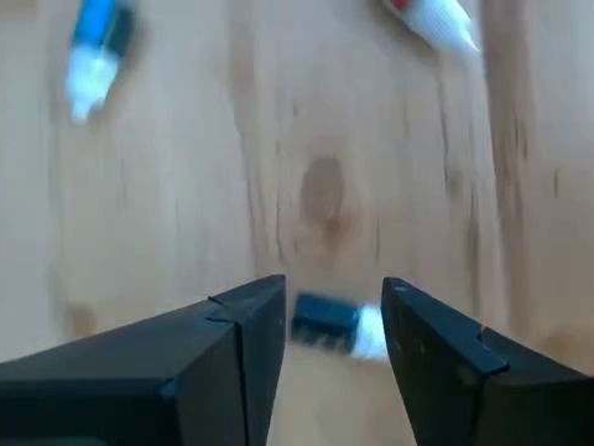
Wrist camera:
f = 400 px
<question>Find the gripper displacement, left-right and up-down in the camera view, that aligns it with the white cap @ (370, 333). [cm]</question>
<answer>right: 1.5, down: 3.7</answer>
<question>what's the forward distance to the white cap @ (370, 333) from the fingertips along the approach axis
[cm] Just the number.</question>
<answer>3.2</answer>
